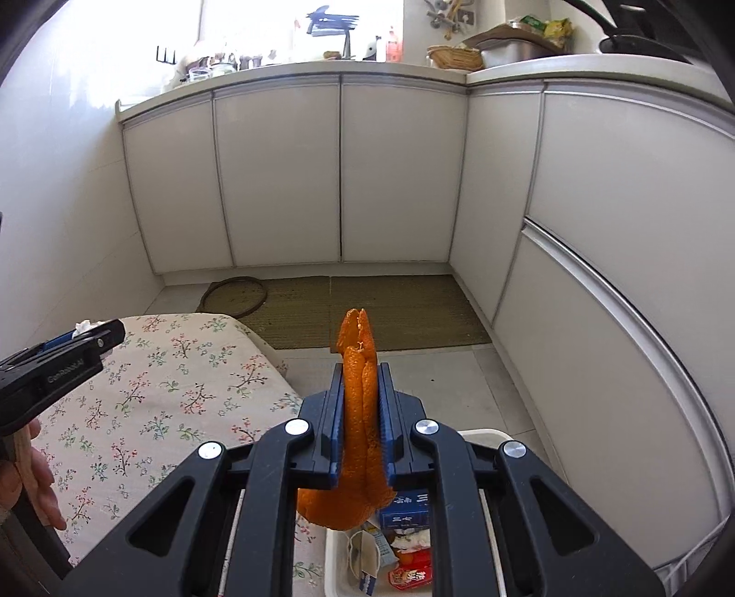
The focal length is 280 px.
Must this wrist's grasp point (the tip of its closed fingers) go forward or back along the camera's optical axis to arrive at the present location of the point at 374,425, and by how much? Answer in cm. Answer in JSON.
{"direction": "back", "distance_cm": 4.2}

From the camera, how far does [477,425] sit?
0.575 metres

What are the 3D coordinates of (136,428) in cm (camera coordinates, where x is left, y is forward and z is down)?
(31.1, 26.9, 17.2)

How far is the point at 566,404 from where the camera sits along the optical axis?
0.402m

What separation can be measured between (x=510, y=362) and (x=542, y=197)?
423 millimetres

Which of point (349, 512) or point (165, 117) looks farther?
point (165, 117)

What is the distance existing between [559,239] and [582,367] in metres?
0.238

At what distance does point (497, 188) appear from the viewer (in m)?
0.635

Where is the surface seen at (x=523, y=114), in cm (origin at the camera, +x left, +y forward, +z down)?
(-36.2, 44.8, -42.3)

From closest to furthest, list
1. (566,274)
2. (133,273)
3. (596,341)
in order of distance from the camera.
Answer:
(596,341) < (566,274) < (133,273)

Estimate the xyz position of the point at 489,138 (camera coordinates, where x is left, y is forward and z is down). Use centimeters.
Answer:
(-35.0, 62.4, -45.4)

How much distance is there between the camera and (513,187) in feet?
1.838

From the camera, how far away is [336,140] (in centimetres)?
75.0

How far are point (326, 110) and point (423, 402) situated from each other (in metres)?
0.845

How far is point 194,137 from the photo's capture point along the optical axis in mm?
674

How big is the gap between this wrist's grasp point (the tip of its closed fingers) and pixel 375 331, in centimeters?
71.2

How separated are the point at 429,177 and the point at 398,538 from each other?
0.946 metres

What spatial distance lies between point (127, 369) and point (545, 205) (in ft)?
2.694

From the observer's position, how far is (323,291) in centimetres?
100.0

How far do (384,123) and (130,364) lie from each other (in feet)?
2.868

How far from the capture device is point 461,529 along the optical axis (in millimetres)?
38

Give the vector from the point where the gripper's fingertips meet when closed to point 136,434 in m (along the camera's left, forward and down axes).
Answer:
(0.308, 0.133, 0.141)

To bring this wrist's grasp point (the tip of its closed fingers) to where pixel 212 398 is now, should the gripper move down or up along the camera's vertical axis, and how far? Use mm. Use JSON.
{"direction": "down", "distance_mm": 92}

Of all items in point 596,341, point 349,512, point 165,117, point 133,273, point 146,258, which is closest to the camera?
point 349,512

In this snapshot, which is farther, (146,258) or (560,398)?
(146,258)

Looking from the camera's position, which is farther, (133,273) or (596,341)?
(133,273)

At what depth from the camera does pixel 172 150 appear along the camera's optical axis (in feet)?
2.242
